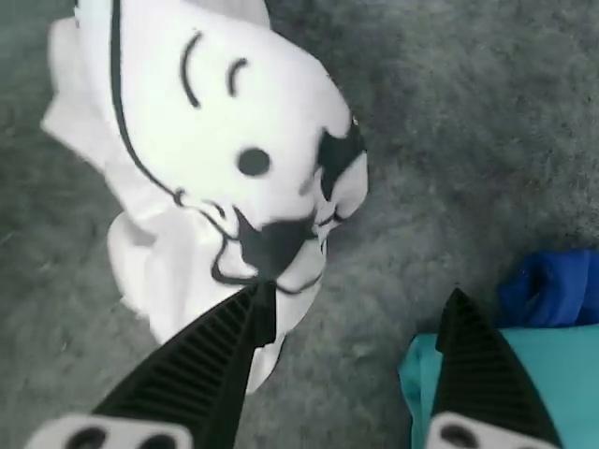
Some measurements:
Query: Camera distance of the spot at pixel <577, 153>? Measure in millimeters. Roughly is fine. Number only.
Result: 214
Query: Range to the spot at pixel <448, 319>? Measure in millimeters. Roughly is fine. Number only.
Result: 112
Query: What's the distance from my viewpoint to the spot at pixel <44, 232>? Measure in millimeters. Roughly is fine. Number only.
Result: 208
